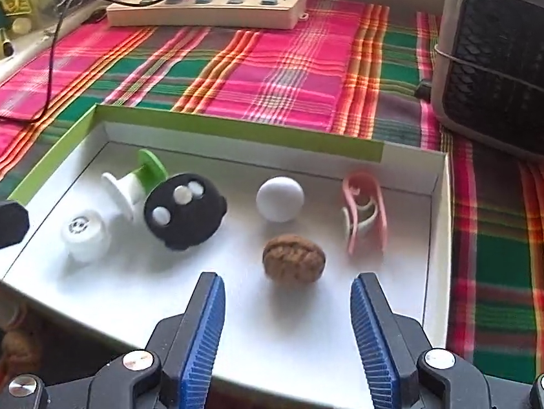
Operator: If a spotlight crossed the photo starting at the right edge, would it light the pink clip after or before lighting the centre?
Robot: before
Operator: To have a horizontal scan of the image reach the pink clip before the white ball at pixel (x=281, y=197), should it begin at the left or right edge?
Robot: right
